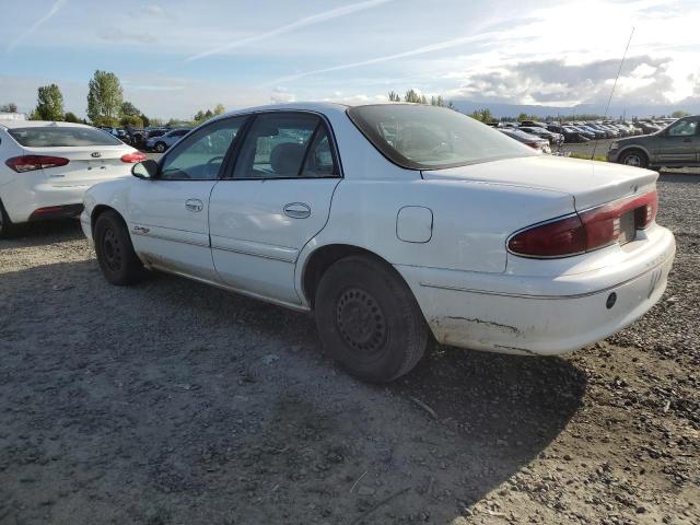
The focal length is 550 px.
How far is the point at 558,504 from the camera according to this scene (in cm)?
219

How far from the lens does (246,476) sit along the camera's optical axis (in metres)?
2.37

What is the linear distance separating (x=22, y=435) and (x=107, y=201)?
2.66m

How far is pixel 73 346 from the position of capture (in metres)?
3.71

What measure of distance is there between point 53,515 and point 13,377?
1434 mm

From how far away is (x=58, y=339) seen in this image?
12.6 ft

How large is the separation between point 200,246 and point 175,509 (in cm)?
211

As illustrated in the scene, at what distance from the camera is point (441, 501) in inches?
87.0

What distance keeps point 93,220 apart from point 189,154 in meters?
1.58

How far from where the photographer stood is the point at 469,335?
8.70ft

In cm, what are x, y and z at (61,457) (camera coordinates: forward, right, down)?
(250, -130, 88)

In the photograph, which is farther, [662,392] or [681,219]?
[681,219]

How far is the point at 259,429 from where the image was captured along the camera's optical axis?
8.91 ft

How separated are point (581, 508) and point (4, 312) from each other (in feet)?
14.1

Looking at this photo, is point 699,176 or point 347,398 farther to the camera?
point 699,176

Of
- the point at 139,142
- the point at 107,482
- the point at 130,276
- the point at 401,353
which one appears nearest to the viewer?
the point at 107,482

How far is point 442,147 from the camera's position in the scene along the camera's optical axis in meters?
3.22

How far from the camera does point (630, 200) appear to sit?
9.11 ft

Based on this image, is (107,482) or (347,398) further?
(347,398)

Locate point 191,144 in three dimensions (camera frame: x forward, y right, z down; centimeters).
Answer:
(425, -122, -90)

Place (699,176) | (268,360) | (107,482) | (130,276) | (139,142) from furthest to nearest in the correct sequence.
(139,142)
(699,176)
(130,276)
(268,360)
(107,482)

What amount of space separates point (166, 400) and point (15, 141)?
5420mm

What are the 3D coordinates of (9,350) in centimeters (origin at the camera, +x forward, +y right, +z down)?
(366, -226, 58)
